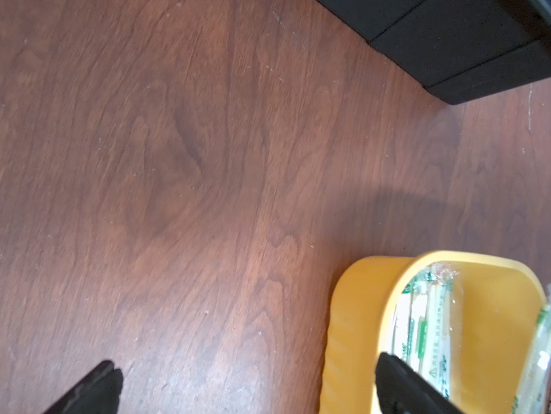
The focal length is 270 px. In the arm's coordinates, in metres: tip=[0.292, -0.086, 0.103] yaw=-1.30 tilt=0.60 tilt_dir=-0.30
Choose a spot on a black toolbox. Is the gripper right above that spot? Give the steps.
Black toolbox: at (481, 28)
Going straight down, the gripper lands at: (206, 293)
Offset right in the image ≈ 0.163 m
Offset up in the image ≈ 0.159 m
Image right, in the arm's axes = (cos(yaw), sin(yaw)) = (cos(-1.30), sin(-1.30)) = (0.267, -0.964)
Image up, in the arm's axes = (-sin(yaw), cos(yaw)) = (0.964, 0.267)
Move = offset right * image right + offset up * image up = 0.163 * (0.267, -0.964) + 0.159 * (0.964, 0.267) = (0.197, -0.115) m
New position = tip + move = (0.292, -0.086) + (0.197, -0.115) = (0.489, -0.201) m
Length of the move = sqrt(0.197^2 + (-0.115)^2) = 0.228 m
Lined up (within 0.02 m)? 0.228 >= 0.02, so no
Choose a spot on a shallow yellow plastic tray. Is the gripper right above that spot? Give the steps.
Shallow yellow plastic tray: at (502, 303)
Going straight down, the gripper lands at: (206, 293)
Offset right in the image ≈ 0.229 m
Offset up in the image ≈ -0.018 m
Image right, in the arm's axes = (cos(yaw), sin(yaw)) = (cos(-1.30), sin(-1.30)) = (0.267, -0.964)
Image up, in the arm's axes = (-sin(yaw), cos(yaw)) = (0.964, 0.267)
Move = offset right * image right + offset up * image up = 0.229 * (0.267, -0.964) + (-0.018) * (0.964, 0.267) = (0.044, -0.226) m
New position = tip + move = (0.292, -0.086) + (0.044, -0.226) = (0.336, -0.312) m
Length of the move = sqrt(0.044^2 + (-0.226)^2) = 0.230 m
Lined up (within 0.02 m)? 0.230 >= 0.02, so no
